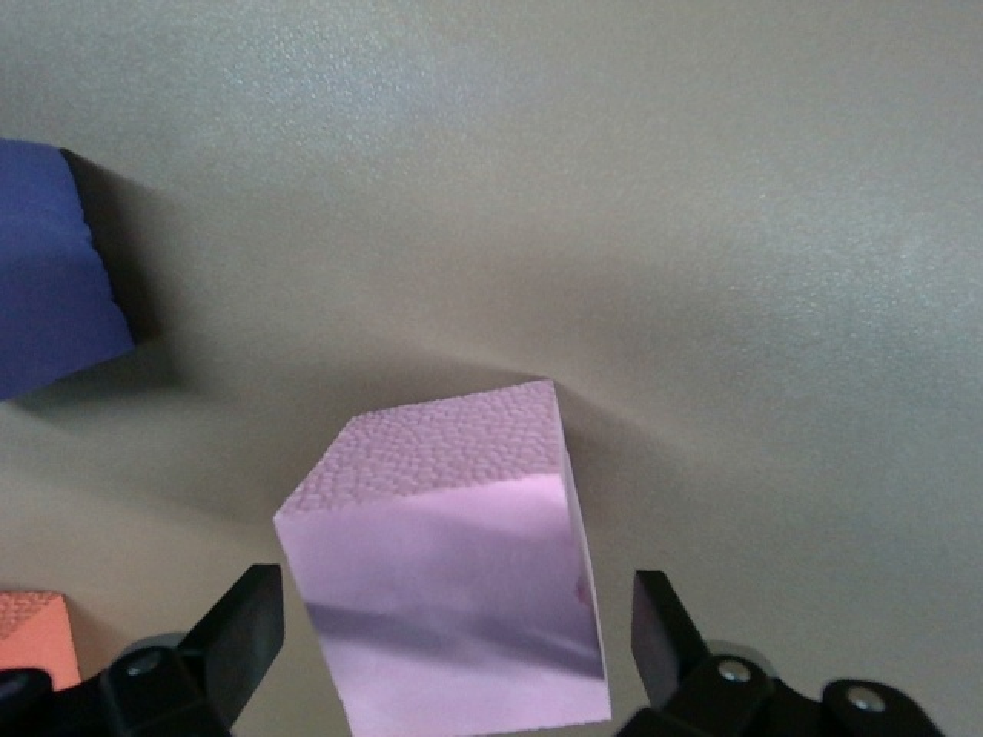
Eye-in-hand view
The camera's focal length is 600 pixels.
Prompt: Suppose the orange block seen at x=36, y=633 were placed in the pale pink block seen at x=432, y=536's spot. Would it appear smaller in the camera image than it does now?
Response: No.

Prompt: Which side edge of the image is the pale pink block seen at x=432, y=536 not nearer to than the orange block seen at x=36, y=633, right or left?
Response: Left.

Prompt: Between the claim that the orange block seen at x=36, y=633 is further left than the pale pink block seen at x=432, y=536 and the claim that the pale pink block seen at x=432, y=536 is further left than the orange block seen at x=36, y=633, which is correct, the second claim or the first claim?
Response: The first claim.

Prompt: If they were exactly equal in size, which would fill less of the frame: the orange block seen at x=36, y=633 or the pale pink block seen at x=432, y=536?
Response: The orange block.

